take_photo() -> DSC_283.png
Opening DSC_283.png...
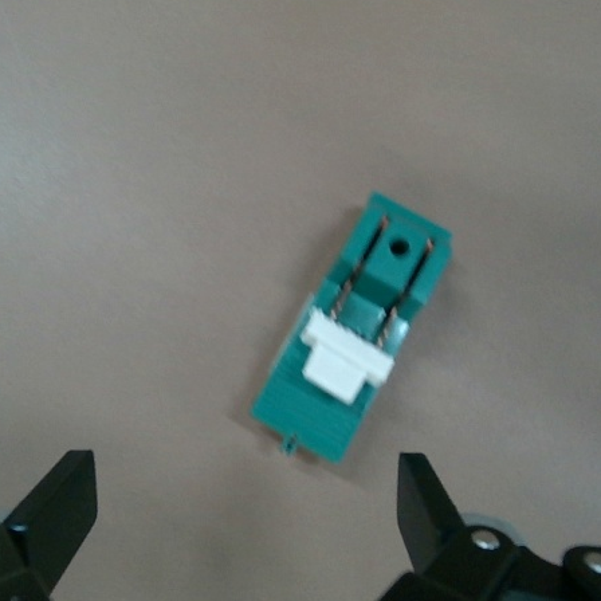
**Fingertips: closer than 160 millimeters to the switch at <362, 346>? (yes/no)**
Yes.

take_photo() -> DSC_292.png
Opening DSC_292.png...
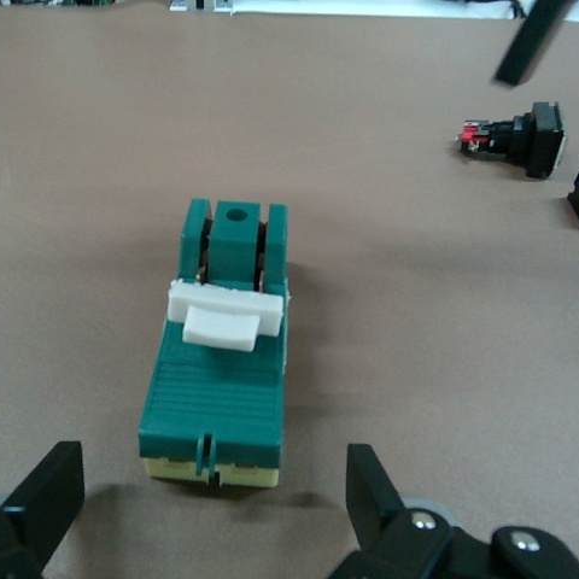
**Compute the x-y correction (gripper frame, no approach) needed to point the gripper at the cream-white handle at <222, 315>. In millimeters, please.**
right: 3, then up: 56

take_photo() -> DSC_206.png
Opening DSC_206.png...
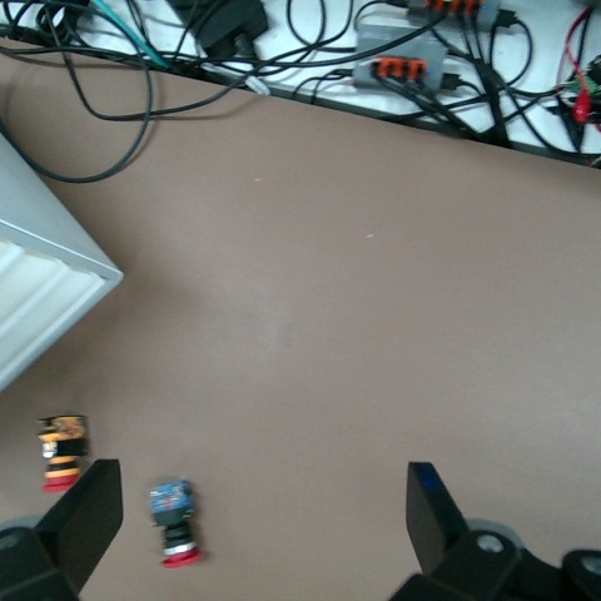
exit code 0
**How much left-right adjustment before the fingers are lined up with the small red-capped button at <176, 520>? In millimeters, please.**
left: 107

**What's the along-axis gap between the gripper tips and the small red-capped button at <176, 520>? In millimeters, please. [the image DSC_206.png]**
298

